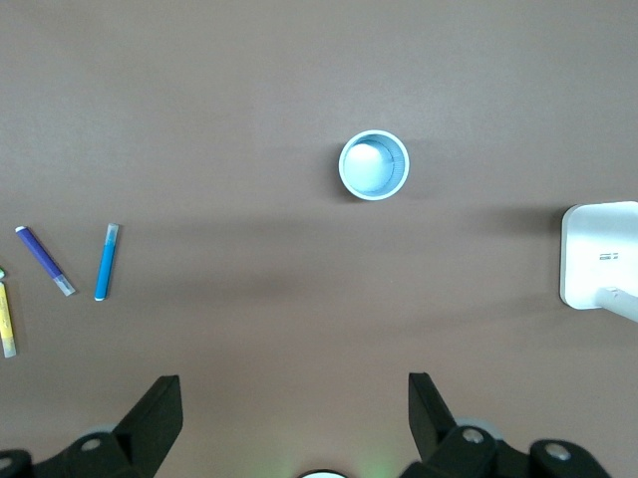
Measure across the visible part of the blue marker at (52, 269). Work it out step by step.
Physical size ≈ 13.3 cm
Edges: (19, 226), (71, 294)
Size in the image = sqrt((71 - 19)^2 + (294 - 226)^2) = 86 px
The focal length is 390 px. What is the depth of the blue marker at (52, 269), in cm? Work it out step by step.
Depth = focal length * physical size / size in the image = 390 * 13.3 / 86 = 60.3 cm
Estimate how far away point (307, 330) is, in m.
0.645
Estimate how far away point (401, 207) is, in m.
0.603
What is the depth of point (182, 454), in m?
0.697
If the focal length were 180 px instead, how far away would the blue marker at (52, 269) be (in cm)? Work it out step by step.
Depth = focal length * physical size / size in the image = 180 * 13.3 / 86 = 27.8 cm
